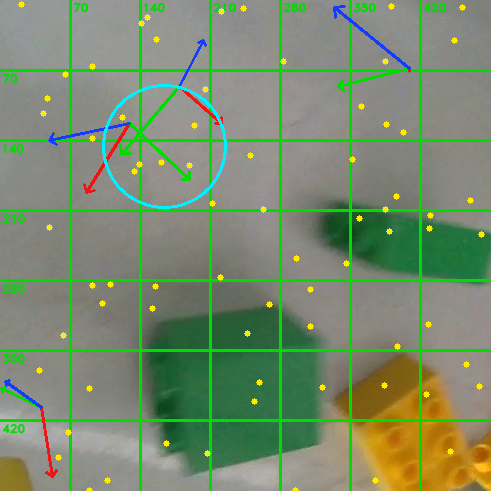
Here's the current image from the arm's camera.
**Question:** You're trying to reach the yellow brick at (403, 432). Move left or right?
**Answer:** Right.

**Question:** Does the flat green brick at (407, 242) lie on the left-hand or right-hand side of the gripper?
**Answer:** Right.

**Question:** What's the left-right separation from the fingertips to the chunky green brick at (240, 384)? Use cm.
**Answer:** 0.8 centimeters left.

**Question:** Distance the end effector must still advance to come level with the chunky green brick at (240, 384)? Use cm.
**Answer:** 4.1 centimeters.

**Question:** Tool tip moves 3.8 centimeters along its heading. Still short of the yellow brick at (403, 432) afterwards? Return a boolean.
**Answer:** True

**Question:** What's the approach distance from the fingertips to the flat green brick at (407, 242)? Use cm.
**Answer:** 6.2 centimeters.

